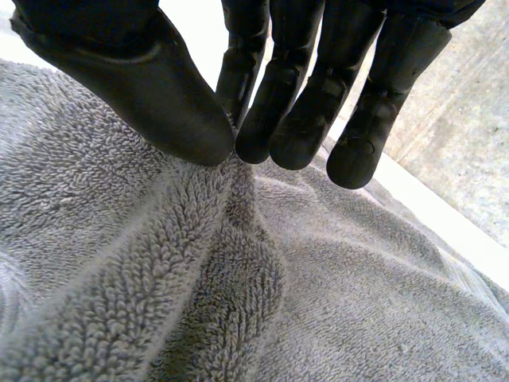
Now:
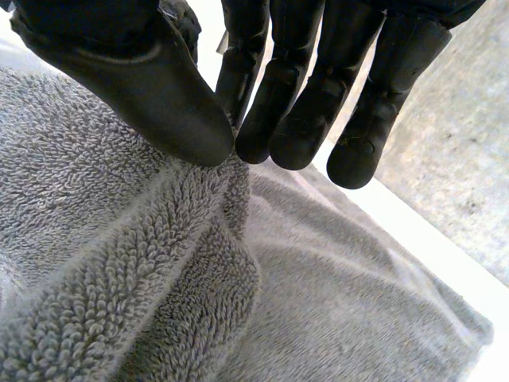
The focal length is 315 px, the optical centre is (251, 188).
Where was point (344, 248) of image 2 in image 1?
[392, 245]
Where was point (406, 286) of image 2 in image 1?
[459, 286]
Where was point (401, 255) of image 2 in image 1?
[451, 255]
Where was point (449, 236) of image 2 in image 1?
[494, 236]
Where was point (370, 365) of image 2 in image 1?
[431, 368]
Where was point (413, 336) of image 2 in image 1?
[473, 339]
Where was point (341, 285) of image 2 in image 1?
[393, 282]
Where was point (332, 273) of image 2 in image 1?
[383, 270]
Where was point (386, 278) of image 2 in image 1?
[438, 277]
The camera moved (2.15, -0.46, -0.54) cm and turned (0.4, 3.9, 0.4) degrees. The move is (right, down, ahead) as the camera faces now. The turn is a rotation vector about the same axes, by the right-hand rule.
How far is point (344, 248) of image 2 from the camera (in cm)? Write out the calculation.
Same point in image 1: (392, 245)
Lens distortion: small
Without the rotation = (392, 245) rotated by (-0.4, -3.9, -0.4) degrees = (368, 245)
Disparity in x = 368 - 344 = 24 px
Pixels from centre = 368 - 251 = 117 px
Depth = (focal length × move right - pixels from centre × move ahead) / disparity = (315 × 2.15 - 117 × (-0.54)) / 24 = (677.25 - (-63.18)) / 24 = 740.43 / 24 = 30.9 cm
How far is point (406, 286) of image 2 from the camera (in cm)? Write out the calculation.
Same point in image 1: (459, 286)
Lens distortion: small
Without the rotation = (459, 286) rotated by (-0.4, -3.9, -0.4) degrees = (431, 283)
Disparity in x = 431 - 406 = 25 px
Pixels from centre = 431 - 251 = 180 px
Depth = (focal length × move right - pixels from centre × move ahead) / disparity = (315 × 2.15 - 180 × (-0.54)) / 25 = (677.25 - (-97.2)) / 25 = 774.45 / 25 = 31.0 cm
